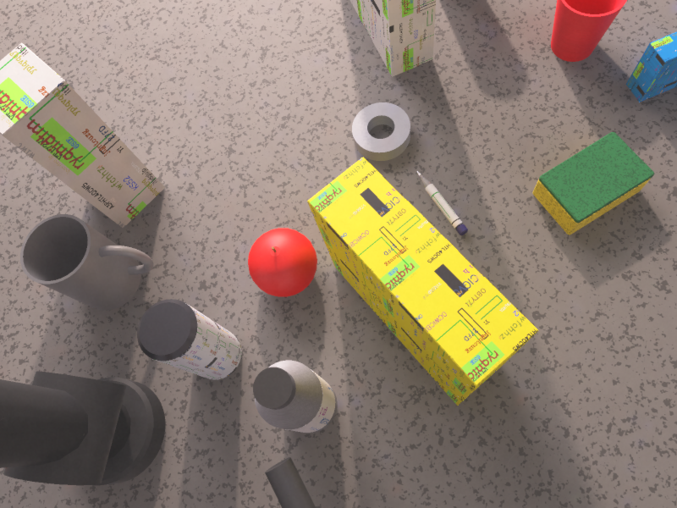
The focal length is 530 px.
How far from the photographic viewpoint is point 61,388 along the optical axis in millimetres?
448

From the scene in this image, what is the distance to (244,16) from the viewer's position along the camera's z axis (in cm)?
73.3

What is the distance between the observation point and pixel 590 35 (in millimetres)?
590

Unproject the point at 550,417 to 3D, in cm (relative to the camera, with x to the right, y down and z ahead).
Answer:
(20.2, 15.6, 50.9)

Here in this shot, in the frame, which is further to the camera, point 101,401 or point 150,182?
point 150,182

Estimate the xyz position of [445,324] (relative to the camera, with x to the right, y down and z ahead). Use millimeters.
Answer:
(77, 51, 384)

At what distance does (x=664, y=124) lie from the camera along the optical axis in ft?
1.96

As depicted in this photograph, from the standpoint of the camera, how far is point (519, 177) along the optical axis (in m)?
0.60

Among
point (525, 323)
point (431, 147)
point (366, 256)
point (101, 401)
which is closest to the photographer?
point (525, 323)

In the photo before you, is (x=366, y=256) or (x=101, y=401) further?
(x=101, y=401)

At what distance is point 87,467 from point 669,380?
531mm

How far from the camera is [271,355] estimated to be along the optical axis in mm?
565

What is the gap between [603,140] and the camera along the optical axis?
1.833 feet

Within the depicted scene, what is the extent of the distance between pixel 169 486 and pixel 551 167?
1.727ft

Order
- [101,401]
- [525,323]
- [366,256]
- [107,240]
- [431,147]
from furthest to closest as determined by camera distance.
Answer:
[431,147] > [107,240] > [101,401] > [366,256] > [525,323]

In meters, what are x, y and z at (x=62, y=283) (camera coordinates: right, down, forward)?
(-0.266, 0.028, 0.515)

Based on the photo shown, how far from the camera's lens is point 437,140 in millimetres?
628

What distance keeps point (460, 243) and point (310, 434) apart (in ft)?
0.84

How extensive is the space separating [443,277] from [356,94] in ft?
1.15

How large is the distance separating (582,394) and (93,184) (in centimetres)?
53.7

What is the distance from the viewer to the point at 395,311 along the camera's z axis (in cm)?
44.3

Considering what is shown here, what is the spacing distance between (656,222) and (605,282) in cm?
8.8
